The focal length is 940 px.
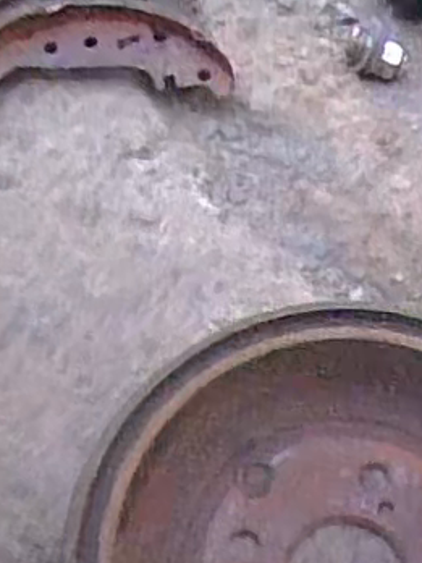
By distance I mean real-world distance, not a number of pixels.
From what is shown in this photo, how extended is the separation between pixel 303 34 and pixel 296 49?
0.012 metres

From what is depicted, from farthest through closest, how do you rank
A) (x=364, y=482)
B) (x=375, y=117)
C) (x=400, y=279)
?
(x=375, y=117) > (x=400, y=279) > (x=364, y=482)

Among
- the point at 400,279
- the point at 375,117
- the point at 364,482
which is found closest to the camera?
the point at 364,482

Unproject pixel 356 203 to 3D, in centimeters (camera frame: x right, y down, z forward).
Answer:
(8.3, -4.5, 53.6)

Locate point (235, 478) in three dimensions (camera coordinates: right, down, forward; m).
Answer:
(0.012, 0.095, 0.449)

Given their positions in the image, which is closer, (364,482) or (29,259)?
(364,482)

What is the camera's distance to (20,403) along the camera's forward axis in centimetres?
48.9

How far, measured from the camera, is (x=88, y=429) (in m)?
0.480

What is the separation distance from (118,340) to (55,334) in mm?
34

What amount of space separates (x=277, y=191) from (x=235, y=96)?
6.7 centimetres

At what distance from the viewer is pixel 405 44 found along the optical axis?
0.575 meters

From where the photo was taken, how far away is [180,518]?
1.443 feet

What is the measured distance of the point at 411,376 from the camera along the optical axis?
1.482 feet

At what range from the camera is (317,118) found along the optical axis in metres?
0.565

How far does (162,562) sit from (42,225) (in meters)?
0.207

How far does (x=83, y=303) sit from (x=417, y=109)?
0.752 feet

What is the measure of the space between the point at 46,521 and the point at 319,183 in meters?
0.240

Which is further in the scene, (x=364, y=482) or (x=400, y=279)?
(x=400, y=279)

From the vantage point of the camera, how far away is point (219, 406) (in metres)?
0.456

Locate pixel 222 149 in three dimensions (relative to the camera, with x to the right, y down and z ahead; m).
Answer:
(0.007, -0.075, 0.550)

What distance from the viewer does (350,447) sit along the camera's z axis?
0.452 meters

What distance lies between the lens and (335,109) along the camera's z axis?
0.567 meters

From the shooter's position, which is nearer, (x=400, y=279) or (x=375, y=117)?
(x=400, y=279)
